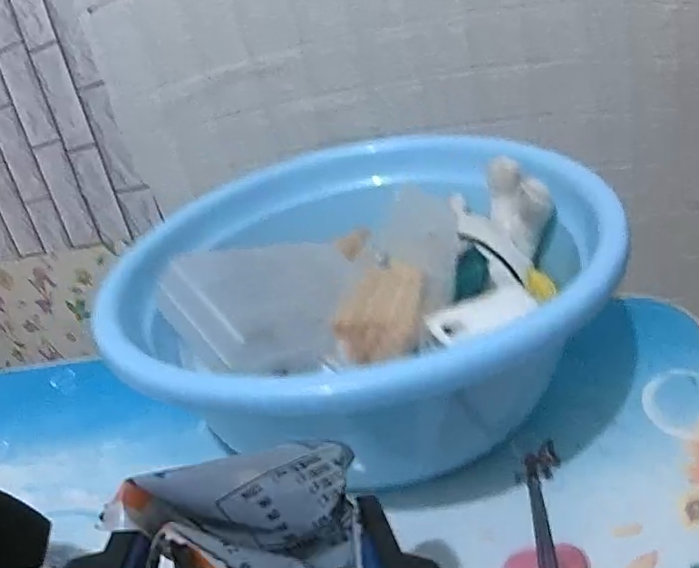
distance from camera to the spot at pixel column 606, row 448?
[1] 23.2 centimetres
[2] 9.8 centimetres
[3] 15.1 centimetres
[1]
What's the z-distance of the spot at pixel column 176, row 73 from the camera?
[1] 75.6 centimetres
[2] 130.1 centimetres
[1]
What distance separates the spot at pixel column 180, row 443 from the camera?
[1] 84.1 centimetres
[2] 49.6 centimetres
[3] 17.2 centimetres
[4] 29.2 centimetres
[4]
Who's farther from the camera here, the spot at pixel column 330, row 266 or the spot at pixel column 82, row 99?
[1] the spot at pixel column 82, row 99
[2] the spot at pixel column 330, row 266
[1]
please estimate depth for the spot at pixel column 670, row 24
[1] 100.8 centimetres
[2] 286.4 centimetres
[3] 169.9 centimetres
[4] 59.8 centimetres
[4]
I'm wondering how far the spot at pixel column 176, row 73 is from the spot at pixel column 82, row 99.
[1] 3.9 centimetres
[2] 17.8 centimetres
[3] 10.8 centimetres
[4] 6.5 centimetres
[2]
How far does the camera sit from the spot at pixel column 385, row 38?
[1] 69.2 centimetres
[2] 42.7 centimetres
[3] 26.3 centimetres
[1]
